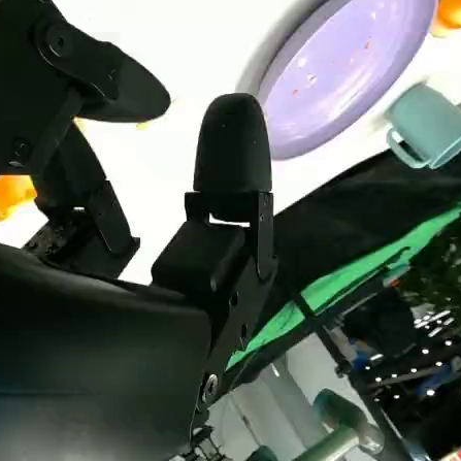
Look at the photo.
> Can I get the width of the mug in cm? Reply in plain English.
11.5 cm
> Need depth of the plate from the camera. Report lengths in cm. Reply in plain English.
Estimated at 37.3 cm.
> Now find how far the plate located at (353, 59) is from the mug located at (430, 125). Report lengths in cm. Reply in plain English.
I'd say 21.4 cm.
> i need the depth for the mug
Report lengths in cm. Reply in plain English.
The camera is 52.3 cm from the mug.
